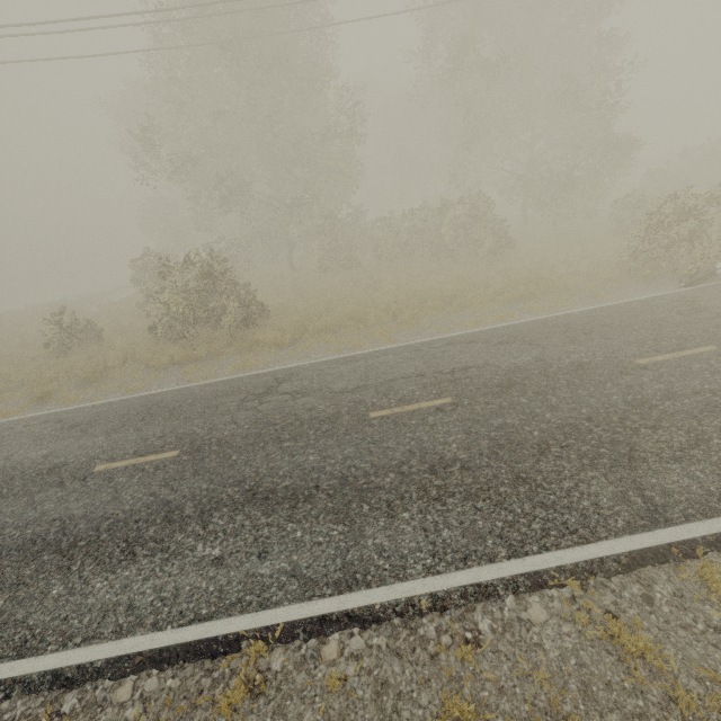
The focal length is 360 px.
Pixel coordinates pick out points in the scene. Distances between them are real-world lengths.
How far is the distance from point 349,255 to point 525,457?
57.0 ft

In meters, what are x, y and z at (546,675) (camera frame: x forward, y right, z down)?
(3.49, 1.81, 3.05)

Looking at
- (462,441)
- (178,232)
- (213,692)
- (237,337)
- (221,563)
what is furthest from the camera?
(178,232)

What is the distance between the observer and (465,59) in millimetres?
17438

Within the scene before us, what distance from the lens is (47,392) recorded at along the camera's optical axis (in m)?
12.1

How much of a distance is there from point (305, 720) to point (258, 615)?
118 centimetres

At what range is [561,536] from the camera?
464 centimetres

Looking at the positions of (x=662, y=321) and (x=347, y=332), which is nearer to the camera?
(x=662, y=321)

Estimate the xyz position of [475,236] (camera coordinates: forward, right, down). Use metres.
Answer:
(18.31, 5.87, -6.32)

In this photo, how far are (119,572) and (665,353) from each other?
11.0 metres

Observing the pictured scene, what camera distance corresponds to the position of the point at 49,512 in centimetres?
657

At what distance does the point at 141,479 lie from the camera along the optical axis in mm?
6965

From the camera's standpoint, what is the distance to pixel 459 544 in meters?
4.77

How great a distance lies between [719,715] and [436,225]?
19.9 metres

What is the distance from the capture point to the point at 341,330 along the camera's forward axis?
13.4 m

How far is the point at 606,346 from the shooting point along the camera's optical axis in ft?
28.1

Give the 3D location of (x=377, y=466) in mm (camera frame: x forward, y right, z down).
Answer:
(6215, 301, 1835)

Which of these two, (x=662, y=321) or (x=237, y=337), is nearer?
(x=662, y=321)

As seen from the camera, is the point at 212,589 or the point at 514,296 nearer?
the point at 212,589

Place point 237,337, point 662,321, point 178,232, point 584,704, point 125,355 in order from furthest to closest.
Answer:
point 178,232 > point 125,355 > point 237,337 > point 662,321 > point 584,704

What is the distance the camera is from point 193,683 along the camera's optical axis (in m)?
4.00

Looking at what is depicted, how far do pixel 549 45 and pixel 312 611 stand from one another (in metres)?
28.0

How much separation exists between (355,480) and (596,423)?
4.31 metres
